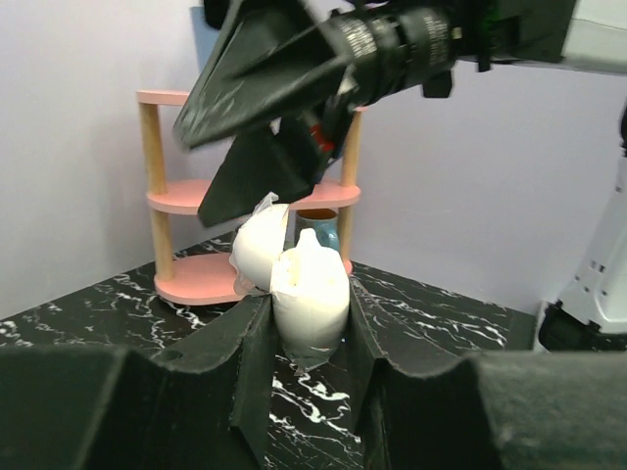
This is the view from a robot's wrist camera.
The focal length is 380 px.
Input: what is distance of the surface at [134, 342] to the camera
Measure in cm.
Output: Approximately 58.9 cm.
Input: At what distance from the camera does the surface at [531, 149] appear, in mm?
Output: I'd estimate 705 mm.
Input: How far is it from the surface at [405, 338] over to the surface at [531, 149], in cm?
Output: Around 75.0 cm, point to point.
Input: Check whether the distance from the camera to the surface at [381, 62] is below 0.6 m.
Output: Yes
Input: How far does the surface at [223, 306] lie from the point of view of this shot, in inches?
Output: Somewhere near 27.3 in.
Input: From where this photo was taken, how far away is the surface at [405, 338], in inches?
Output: The surface at [405, 338] sits about 3.5 in away.
